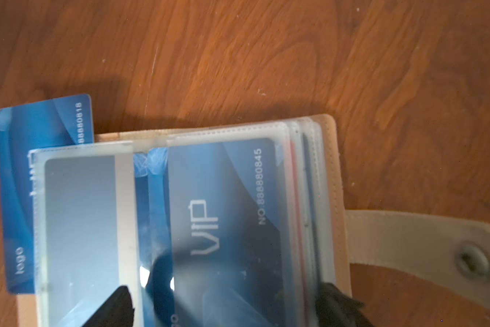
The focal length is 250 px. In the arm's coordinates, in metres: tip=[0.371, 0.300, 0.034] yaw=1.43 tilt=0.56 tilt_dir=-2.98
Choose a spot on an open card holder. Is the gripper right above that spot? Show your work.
Open card holder: at (149, 210)
Spot straight below the gripper: (227, 300)
Error right in the picture ≈ -0.033 m
Error up in the picture ≈ 0.032 m
Picture right, in the arm's axes = (cos(yaw), sin(yaw)) = (cos(1.43), sin(1.43)) = (0.140, 0.990)
Picture up, in the arm's axes = (-sin(yaw), cos(yaw)) = (-0.990, 0.140)
Move = error right × picture right + error up × picture up = -0.033 × (0.140, 0.990) + 0.032 × (-0.990, 0.140) = (-0.036, -0.028) m
Target = tip + move = (0.371, 0.300) + (-0.036, -0.028) = (0.335, 0.272) m
Distance to move = √((-0.036)² + (-0.028)²) = 0.046 m
Lined up (within 0.02 m)? 0.046 ≥ 0.02, so no
